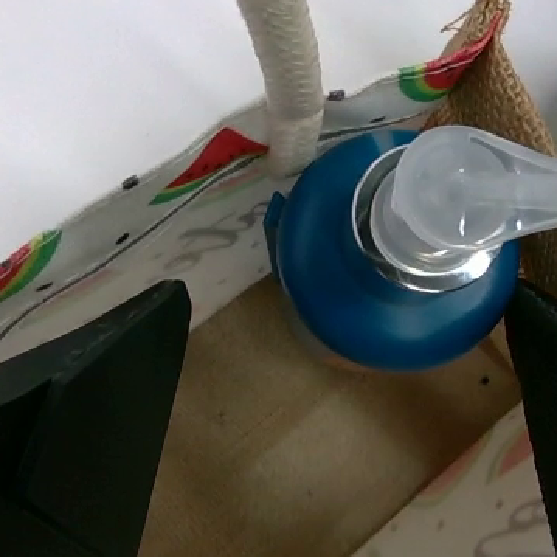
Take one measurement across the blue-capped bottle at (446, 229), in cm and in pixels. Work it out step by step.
Physical size ≈ 4.7 cm
Edges: (374, 133), (504, 306)
Size in pixels = √((504 - 374)² + (306 - 133)²) = 216 px
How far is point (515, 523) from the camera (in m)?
0.181
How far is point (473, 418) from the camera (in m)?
0.256
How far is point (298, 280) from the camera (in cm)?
12.9
